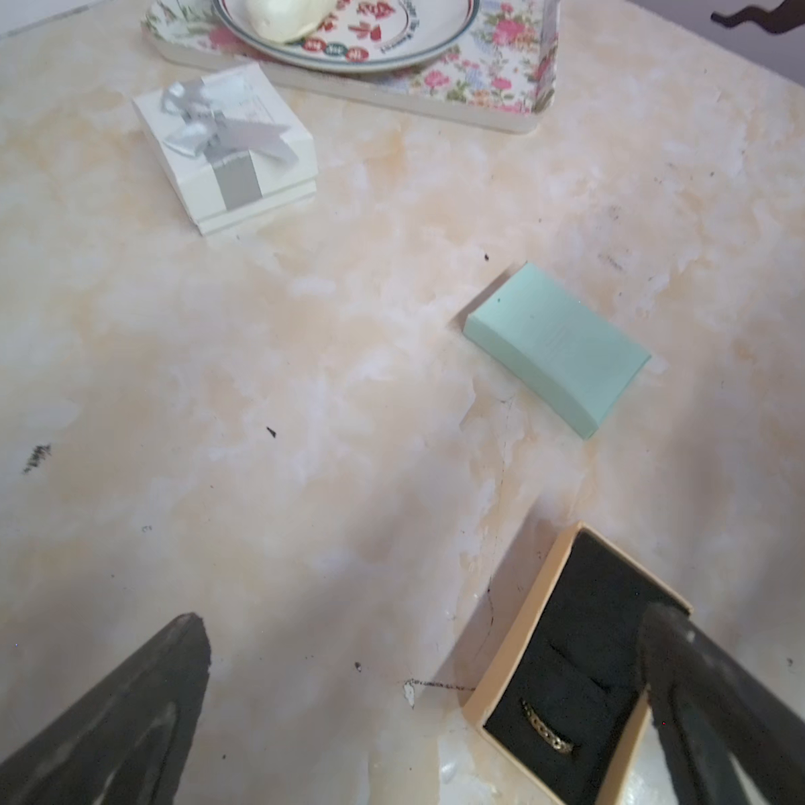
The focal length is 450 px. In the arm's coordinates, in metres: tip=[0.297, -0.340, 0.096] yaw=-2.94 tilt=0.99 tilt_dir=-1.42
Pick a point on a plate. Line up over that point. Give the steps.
Plate: pixel (376, 35)
Spot straight below the gripper: (400, 648)
Offset right in the image ~ -0.027 m
Offset up in the image ~ 0.386 m
Image right, in the arm's axes = (cos(yaw), sin(yaw)) = (cos(-2.94), sin(-2.94)) = (-0.980, -0.200)
Image up, in the arm's axes = (-sin(yaw), cos(yaw)) = (0.200, -0.980)
Move = offset right * image right + offset up * image up = -0.027 * (-0.980, -0.200) + 0.386 * (0.200, -0.980) = (0.104, -0.373) m
Goal = tip + move = (0.297, -0.340) + (0.104, -0.373) = (0.401, -0.713) m
Length of the move = sqrt(0.104**2 + (-0.373)**2) = 0.387 m
Lined up before the move (within 0.02 m)? 0.387 >= 0.02, so no
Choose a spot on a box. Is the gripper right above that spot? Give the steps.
Box: pixel (559, 677)
Spot straight below the gripper: (400, 648)
Offset right in the image ~ 0.054 m
Offset up in the image ~ -0.009 m
Image right, in the arm's axes = (cos(yaw), sin(yaw)) = (cos(-2.94), sin(-2.94)) = (-0.980, -0.200)
Image up, in the arm's axes = (-sin(yaw), cos(yaw)) = (0.200, -0.980)
Move = offset right * image right + offset up * image up = 0.054 * (-0.980, -0.200) + (-0.009) * (0.200, -0.980) = (-0.055, -0.002) m
Goal = tip + move = (0.297, -0.340) + (-0.055, -0.002) = (0.242, -0.342) m
Length of the move = sqrt((-0.055)**2 + (-0.002)**2) = 0.055 m
Lined up (within 0.02 m)? 0.055 >= 0.02, so no
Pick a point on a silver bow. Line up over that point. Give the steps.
Silver bow: pixel (210, 135)
Spot straight below the gripper: (400, 648)
Offset right in the image ~ -0.106 m
Offset up in the image ~ 0.218 m
Image right, in the arm's axes = (cos(yaw), sin(yaw)) = (cos(-2.94), sin(-2.94)) = (-0.980, -0.200)
Image up, in the arm's axes = (-sin(yaw), cos(yaw)) = (0.200, -0.980)
Move = offset right * image right + offset up * image up = -0.106 * (-0.980, -0.200) + 0.218 * (0.200, -0.980) = (0.147, -0.192) m
Goal = tip + move = (0.297, -0.340) + (0.147, -0.192) = (0.444, -0.532) m
Length of the move = sqrt(0.147**2 + (-0.192)**2) = 0.242 m
Lined up before the move (within 0.02 m)? 0.242 >= 0.02, so no
